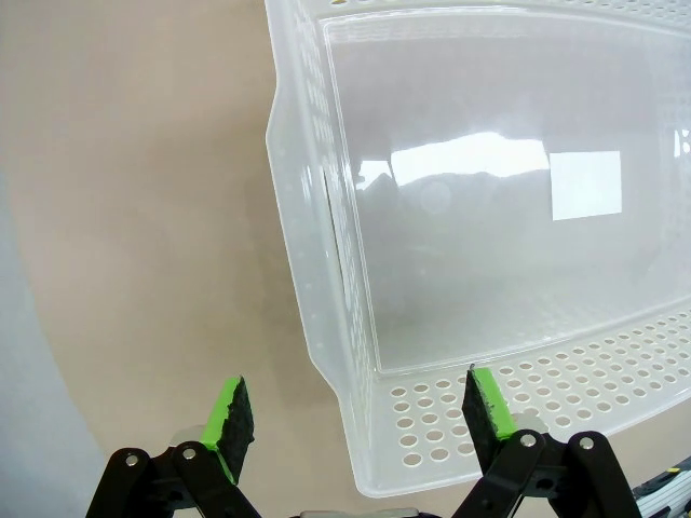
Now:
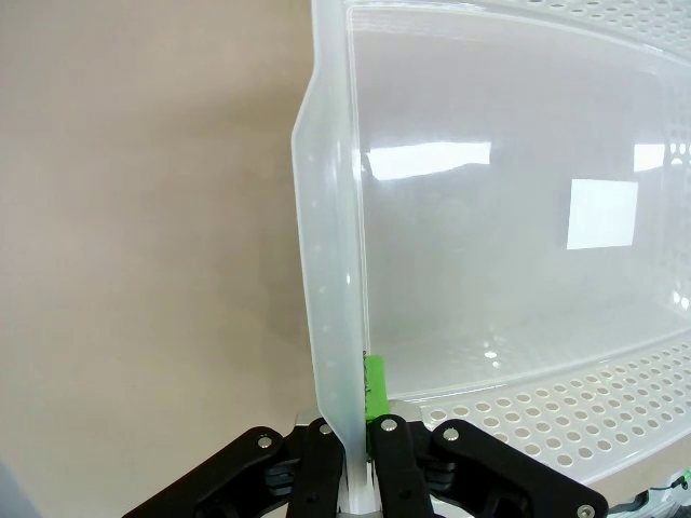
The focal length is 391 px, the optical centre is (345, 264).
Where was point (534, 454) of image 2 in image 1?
out of view
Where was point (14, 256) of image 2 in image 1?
[208, 215]
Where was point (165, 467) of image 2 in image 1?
hidden
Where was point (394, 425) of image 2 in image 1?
on the gripper
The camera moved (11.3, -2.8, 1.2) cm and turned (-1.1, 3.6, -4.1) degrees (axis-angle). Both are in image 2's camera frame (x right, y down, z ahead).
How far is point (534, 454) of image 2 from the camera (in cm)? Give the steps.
Match in image 1: out of view, so can't triangulate
Depth ~ 14.7 cm
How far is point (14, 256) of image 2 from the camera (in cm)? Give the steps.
Match in image 1: (208, 215)
Lens distortion: too large to triangulate
Depth ~ 16.7 cm
